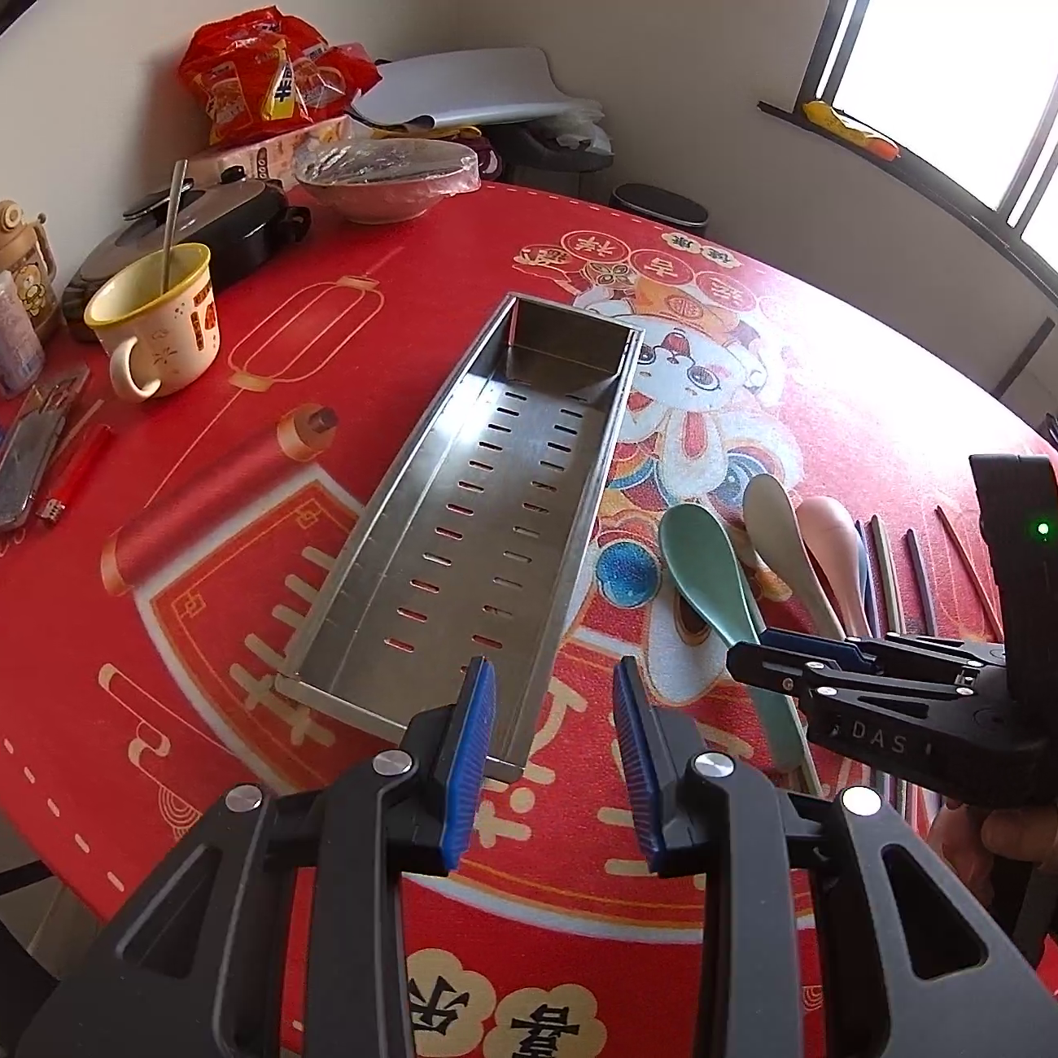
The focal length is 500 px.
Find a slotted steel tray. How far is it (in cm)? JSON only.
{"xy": [461, 560], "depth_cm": 24.6}
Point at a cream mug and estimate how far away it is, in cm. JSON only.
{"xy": [163, 339], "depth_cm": 23.0}
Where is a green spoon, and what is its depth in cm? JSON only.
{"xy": [701, 560], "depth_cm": 25.3}
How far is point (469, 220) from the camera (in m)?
0.46
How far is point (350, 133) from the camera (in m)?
0.53
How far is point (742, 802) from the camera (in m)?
0.07
